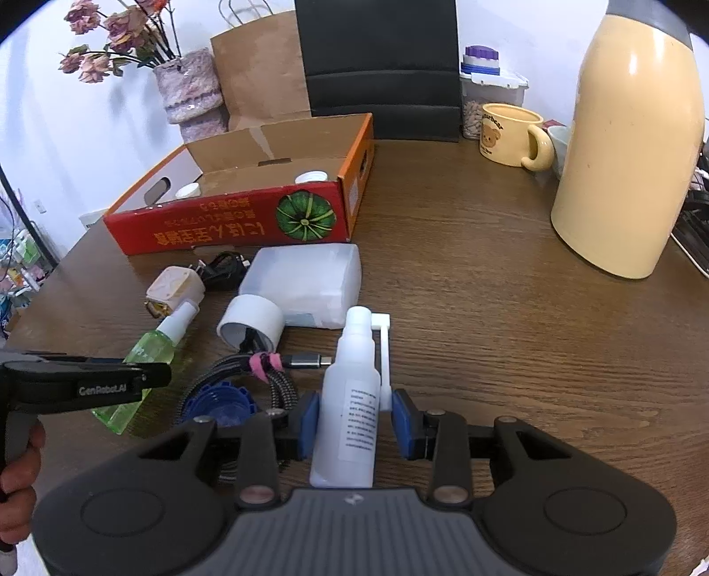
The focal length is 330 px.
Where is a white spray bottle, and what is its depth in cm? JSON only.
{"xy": [345, 438], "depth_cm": 12.1}
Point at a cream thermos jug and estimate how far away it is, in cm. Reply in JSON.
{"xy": [616, 199], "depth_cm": 20.8}
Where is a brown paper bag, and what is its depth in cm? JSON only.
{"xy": [257, 56], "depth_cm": 45.6}
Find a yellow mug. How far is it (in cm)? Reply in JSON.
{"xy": [513, 138], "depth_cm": 37.4}
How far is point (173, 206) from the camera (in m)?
0.30
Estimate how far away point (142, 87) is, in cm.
56.1
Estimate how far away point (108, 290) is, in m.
0.33
